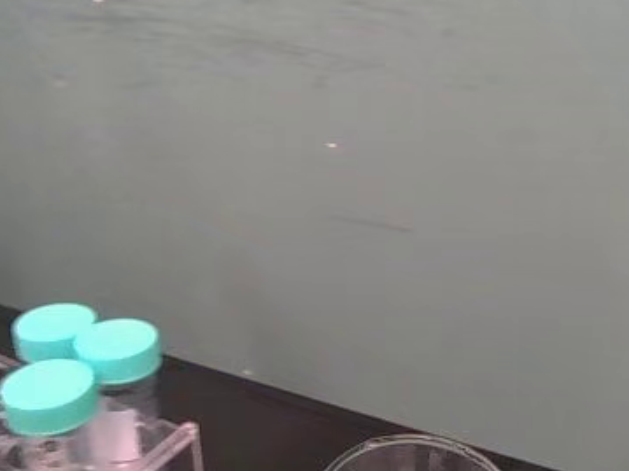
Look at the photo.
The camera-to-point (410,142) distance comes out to 76 centimeters.
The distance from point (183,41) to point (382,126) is 27 centimeters.
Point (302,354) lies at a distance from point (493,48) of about 49 centimeters.
